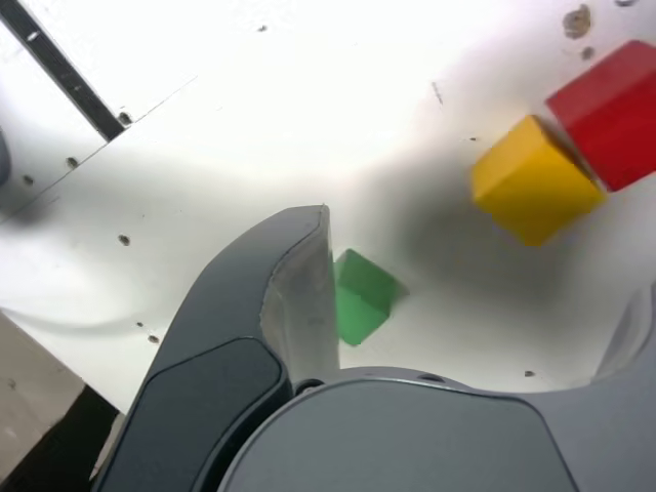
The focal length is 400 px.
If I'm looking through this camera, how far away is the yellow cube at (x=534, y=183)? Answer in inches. It's about 7.0 inches away.
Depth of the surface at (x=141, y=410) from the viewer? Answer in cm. 6.7 centimetres.
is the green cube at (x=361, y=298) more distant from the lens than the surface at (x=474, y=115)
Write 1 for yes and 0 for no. 1
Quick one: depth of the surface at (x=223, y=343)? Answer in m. 0.076 metres from the camera.
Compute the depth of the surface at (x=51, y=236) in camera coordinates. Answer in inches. Looks like 13.2 inches.
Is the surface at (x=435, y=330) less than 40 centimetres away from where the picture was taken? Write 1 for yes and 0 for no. 1
